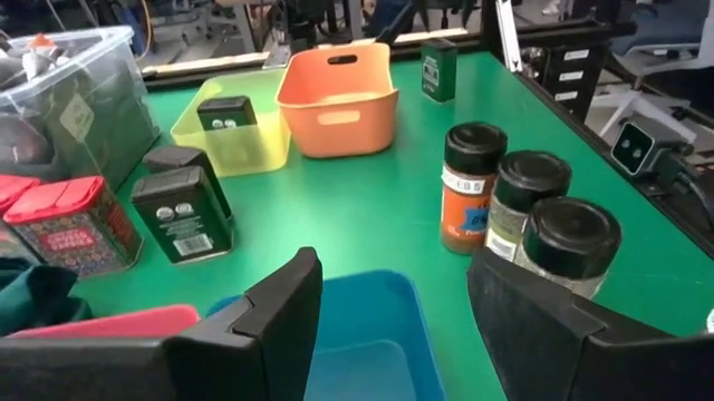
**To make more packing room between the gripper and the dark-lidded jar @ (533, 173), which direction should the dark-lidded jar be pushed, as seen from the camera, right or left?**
Right

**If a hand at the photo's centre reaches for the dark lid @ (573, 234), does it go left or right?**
Right

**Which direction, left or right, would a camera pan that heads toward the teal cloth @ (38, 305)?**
Left

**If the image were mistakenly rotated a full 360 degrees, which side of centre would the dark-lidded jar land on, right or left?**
Right

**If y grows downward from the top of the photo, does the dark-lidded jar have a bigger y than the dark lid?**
No

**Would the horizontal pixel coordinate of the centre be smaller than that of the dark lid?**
Yes

